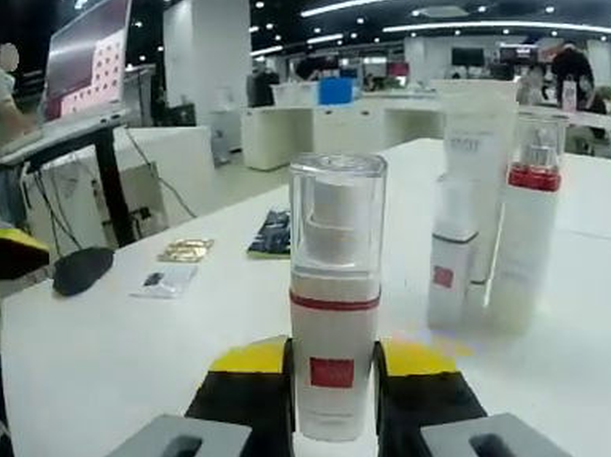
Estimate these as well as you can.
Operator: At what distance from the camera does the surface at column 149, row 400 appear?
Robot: 20.5 centimetres
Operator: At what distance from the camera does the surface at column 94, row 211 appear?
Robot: 152.8 centimetres
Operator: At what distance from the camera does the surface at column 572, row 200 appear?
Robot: 45.7 centimetres
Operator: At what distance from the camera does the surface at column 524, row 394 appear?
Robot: 17.6 centimetres
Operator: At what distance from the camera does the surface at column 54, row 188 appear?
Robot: 134.3 centimetres
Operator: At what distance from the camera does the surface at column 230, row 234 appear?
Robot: 46.7 centimetres
